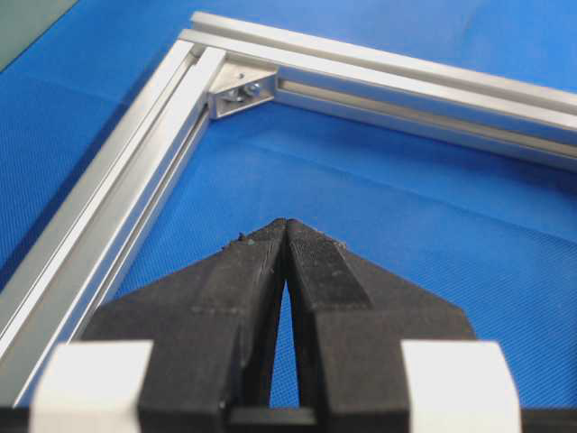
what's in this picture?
a gripper with dark fingers over a blue surface, with silver metal rails and a bracket where they meet.
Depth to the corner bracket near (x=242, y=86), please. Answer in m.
0.30
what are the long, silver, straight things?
metal rails
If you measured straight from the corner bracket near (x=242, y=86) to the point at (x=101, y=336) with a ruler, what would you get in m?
0.25
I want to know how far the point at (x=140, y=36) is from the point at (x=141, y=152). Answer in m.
0.13
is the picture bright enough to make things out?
yeah, it's well lit and easy to see.
